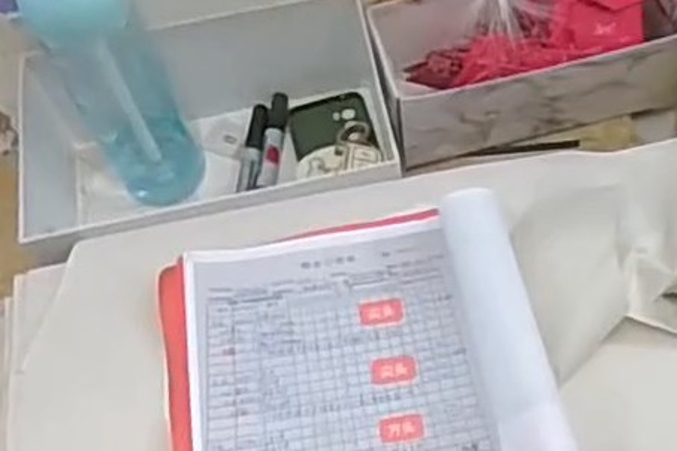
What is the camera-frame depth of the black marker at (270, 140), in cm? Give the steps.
Edges: (281, 92), (266, 188)
True size across the line of sight ≈ 9.2 cm
Size in the image = √((281 - 266)² + (188 - 92)²) = 97 px
Focal length ≈ 900 px
Distance = focal length × true size / size in the image = 900 × 9.2 / 97 = 85.4 cm
